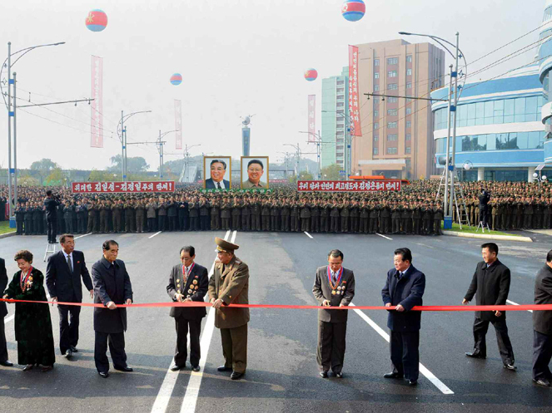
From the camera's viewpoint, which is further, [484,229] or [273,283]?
[484,229]

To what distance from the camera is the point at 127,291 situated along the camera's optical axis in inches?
275

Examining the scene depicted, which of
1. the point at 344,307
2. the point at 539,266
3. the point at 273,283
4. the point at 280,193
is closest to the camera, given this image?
the point at 344,307

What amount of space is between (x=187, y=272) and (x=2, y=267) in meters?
2.64

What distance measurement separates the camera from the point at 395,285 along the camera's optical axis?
22.1 feet

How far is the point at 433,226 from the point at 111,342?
21.4 m

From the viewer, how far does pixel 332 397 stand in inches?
238

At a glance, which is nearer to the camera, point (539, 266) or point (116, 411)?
point (116, 411)

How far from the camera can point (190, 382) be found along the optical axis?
6.43 meters

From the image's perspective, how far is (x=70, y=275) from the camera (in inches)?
297

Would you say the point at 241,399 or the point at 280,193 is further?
the point at 280,193

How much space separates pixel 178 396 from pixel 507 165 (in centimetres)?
6363

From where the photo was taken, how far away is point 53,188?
5270cm

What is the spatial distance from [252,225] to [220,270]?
19.3 meters

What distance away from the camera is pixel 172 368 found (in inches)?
269

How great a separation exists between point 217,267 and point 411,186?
4332cm

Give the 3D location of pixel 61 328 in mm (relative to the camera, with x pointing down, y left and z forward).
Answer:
(1763, 3093, 7410)

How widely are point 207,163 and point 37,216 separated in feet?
47.2

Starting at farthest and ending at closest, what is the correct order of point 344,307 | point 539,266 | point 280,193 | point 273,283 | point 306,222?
point 280,193, point 306,222, point 539,266, point 273,283, point 344,307

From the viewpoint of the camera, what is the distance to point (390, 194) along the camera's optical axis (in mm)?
33698

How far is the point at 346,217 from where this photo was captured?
2552cm

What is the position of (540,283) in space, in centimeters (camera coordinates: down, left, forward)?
(98, -333, 675)

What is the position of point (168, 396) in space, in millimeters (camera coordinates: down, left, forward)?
(2199, 1240, 5990)
